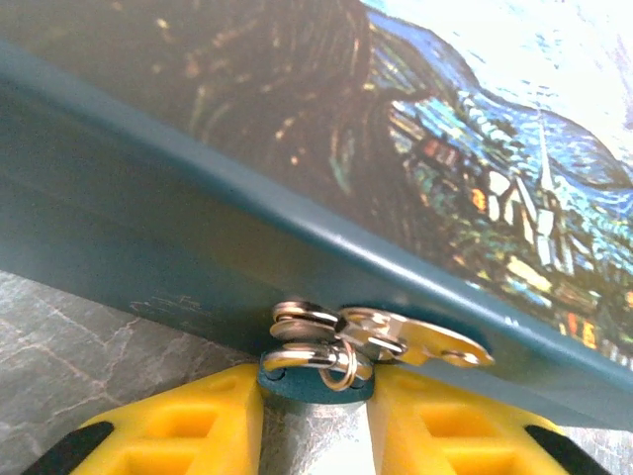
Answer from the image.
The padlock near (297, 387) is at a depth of 0.079m.
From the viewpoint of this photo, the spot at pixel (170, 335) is 0.094m away.
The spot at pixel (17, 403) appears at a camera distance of 0.076m.
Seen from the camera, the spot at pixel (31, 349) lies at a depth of 0.080m.
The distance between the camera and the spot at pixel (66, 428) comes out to 0.079m.
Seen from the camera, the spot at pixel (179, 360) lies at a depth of 0.094m.
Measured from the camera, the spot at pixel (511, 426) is 0.063m away.
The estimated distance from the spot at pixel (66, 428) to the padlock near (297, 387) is 0.048m.
